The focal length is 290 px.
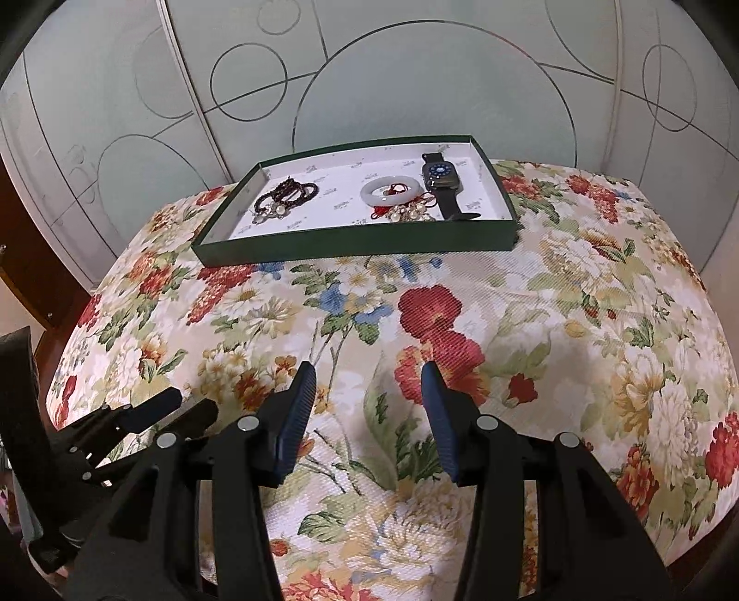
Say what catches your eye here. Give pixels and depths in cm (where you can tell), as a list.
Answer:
- black smartwatch (442,182): 28.7 cm
- white jade bangle (390,192)

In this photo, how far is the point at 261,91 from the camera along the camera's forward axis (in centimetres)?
34.4

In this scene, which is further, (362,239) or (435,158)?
(435,158)

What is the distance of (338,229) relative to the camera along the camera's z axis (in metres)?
0.23

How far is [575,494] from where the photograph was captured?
0.04 meters

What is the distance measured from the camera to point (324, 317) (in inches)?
8.61

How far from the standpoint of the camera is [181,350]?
222 mm

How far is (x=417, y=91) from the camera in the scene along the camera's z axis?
32.8cm

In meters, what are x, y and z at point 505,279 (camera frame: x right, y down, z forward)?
(0.111, -0.015, 0.212)

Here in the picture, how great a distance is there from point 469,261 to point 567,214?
15.3 centimetres

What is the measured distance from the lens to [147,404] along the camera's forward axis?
14.8 centimetres

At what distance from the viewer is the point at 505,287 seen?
20.7 cm

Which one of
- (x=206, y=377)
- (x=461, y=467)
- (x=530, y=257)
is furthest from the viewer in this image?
(x=530, y=257)

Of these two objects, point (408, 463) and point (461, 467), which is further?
point (408, 463)

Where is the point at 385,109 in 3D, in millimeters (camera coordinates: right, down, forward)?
(25, -284, 358)

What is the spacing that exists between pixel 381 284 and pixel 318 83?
13.34 inches

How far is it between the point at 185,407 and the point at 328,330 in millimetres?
138

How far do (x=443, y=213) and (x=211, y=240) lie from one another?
264mm
